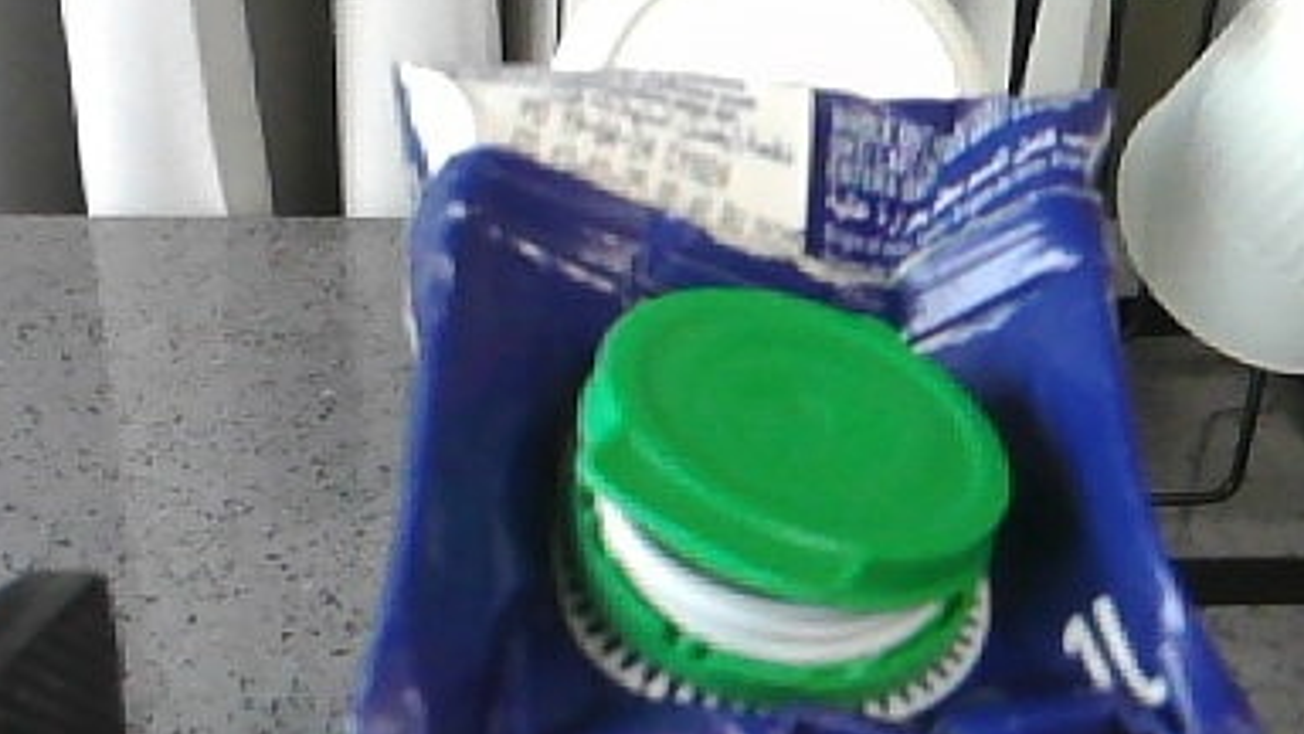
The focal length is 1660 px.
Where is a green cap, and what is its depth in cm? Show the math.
Position in the image: (786, 457)
Endpoints: (588, 380), (1000, 518)
Size in the image = √((1000 − 588)² + (518 − 380)²) = 434 px
Actual size ≈ 2.9 cm
Depth = focal length × actual size ÷ size in the image = 1660 × 2.9 ÷ 434 = 11.1 cm
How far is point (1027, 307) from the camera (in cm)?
13.3
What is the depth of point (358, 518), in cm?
41.3
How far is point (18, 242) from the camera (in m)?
0.531
